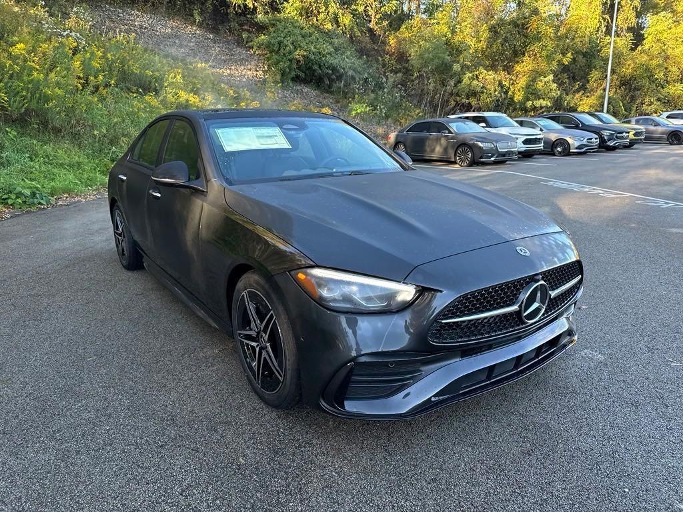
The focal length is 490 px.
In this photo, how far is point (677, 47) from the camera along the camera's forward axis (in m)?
31.0

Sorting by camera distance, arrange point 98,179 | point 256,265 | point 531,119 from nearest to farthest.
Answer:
point 256,265
point 98,179
point 531,119

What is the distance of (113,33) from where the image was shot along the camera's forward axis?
18078mm

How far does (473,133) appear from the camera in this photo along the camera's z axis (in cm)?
1451

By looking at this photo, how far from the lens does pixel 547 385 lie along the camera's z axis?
2.86 meters

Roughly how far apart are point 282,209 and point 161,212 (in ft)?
4.73

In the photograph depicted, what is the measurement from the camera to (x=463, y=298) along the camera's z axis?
2121 mm

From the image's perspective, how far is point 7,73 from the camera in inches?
395

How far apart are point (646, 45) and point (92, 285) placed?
126ft

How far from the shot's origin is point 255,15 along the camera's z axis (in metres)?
23.0

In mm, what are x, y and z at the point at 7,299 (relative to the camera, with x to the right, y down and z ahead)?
(-2876, 370, 4184)

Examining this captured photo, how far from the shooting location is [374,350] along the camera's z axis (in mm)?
2066

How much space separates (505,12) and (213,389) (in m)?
29.1

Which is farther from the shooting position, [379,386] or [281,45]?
[281,45]

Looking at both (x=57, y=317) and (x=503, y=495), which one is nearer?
(x=503, y=495)

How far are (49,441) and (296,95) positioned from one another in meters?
20.6

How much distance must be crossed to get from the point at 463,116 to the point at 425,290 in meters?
15.9

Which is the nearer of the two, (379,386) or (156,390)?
(379,386)

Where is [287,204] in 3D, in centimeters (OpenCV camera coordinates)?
(-30, -28, 265)

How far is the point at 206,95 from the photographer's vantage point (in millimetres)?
16172

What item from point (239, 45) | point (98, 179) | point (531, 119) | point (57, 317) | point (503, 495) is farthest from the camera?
point (239, 45)

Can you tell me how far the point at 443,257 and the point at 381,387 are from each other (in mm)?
643

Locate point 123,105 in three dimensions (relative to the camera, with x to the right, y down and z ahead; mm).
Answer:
(-5462, -3761, 12164)
